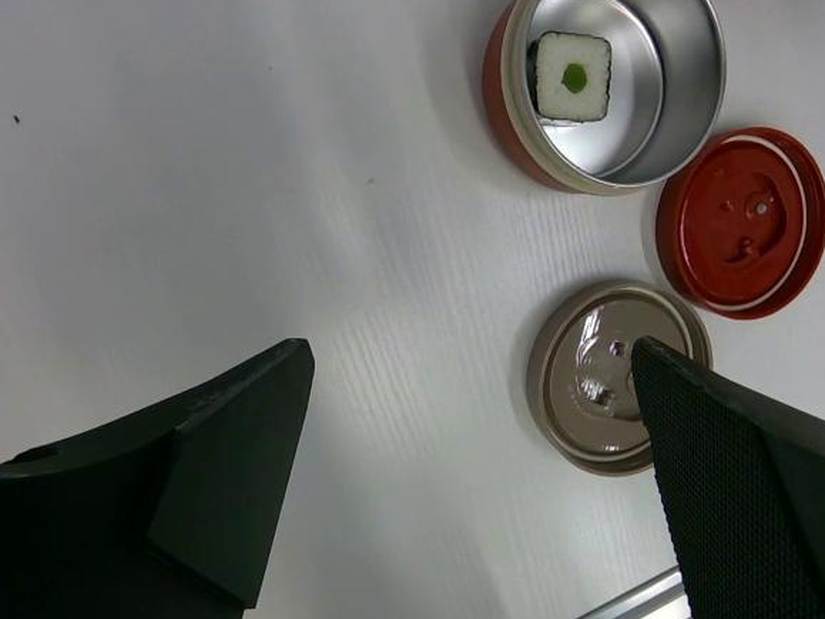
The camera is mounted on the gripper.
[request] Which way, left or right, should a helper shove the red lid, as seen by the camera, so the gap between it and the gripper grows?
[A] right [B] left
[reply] [A]
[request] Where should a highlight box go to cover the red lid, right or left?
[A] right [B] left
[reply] [A]
